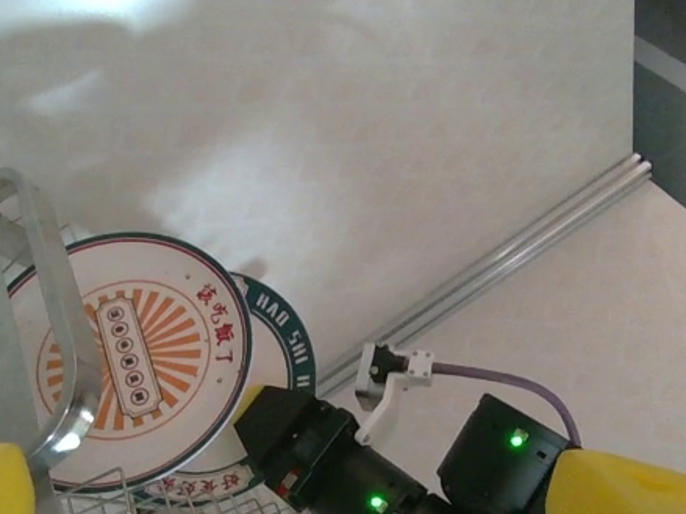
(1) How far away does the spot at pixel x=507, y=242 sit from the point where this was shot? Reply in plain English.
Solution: The picture puts the spot at pixel x=507, y=242 at a depth of 93.6 cm.
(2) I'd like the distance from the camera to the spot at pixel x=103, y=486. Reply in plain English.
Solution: Looking through the camera, the spot at pixel x=103, y=486 is about 32.2 cm away.
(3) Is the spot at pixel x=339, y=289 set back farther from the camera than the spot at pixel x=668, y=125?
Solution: No.
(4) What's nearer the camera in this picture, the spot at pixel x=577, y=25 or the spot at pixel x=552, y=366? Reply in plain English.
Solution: In this photo, of the spot at pixel x=577, y=25 and the spot at pixel x=552, y=366, the one closer to the camera is the spot at pixel x=577, y=25.
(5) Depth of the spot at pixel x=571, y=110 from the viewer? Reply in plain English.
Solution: Relative to the camera, the spot at pixel x=571, y=110 sits at a depth of 78.0 cm.
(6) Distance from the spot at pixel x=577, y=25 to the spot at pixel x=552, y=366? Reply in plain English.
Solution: In the real scene, the spot at pixel x=552, y=366 and the spot at pixel x=577, y=25 are separated by 43.1 cm, point to point.
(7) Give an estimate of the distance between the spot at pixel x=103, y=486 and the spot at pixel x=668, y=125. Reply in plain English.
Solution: The real-world distance between the spot at pixel x=103, y=486 and the spot at pixel x=668, y=125 is approximately 385.5 cm.
